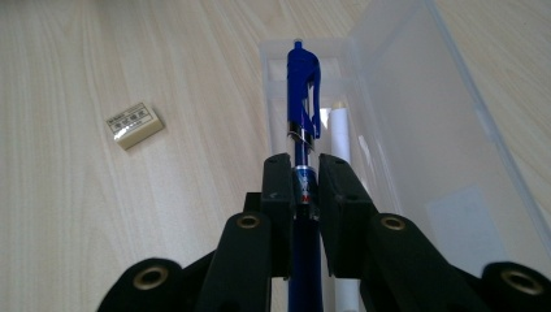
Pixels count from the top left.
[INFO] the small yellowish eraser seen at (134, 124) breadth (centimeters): 2.9
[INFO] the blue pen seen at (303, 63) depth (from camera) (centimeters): 11.3
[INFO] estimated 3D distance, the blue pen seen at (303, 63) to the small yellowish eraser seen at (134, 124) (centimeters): 13.9
